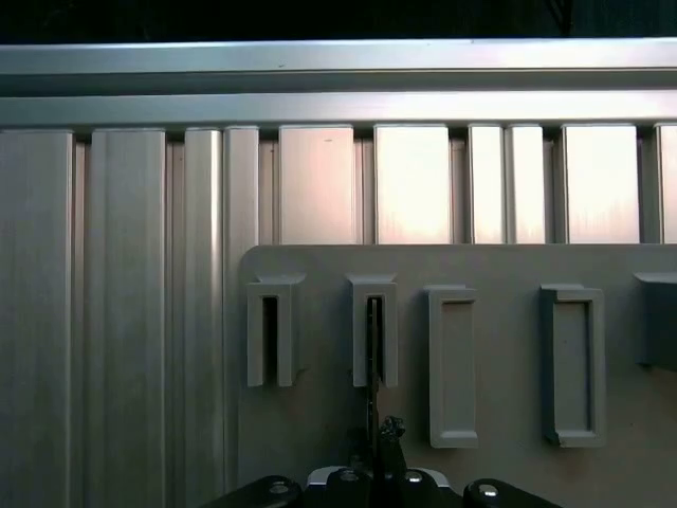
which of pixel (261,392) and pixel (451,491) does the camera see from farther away Pixel (261,392)
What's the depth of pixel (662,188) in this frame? 17.4cm
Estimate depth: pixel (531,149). 17.5cm
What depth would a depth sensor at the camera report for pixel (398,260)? 16.6cm
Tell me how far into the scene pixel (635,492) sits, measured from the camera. 16.6cm
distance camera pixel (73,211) 17.4cm
